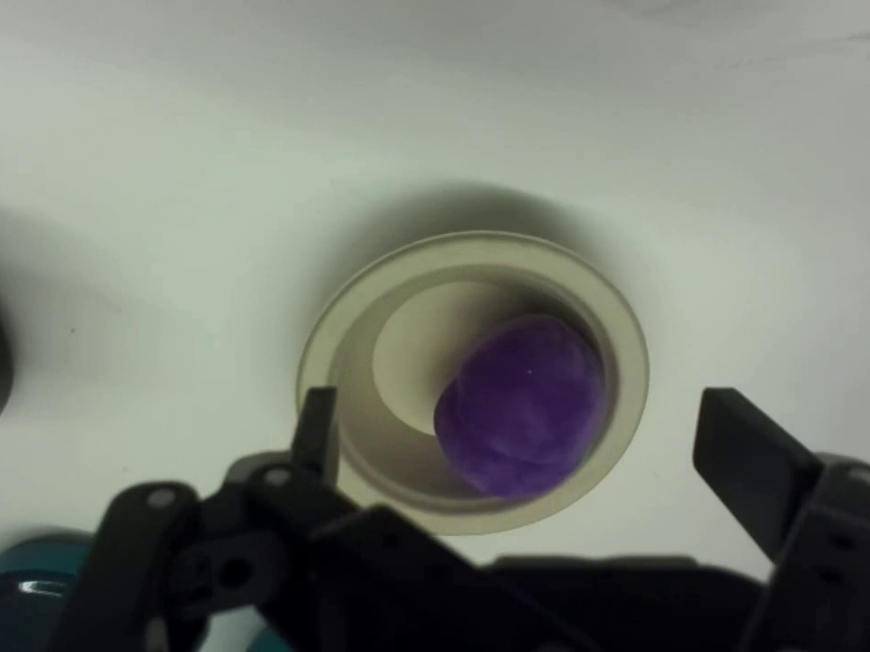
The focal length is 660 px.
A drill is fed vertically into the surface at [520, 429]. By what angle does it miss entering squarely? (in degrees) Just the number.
26

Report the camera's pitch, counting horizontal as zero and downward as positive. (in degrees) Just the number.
65

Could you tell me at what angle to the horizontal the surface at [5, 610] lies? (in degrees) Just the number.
12

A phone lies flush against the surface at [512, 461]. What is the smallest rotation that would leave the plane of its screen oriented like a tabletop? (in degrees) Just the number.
10

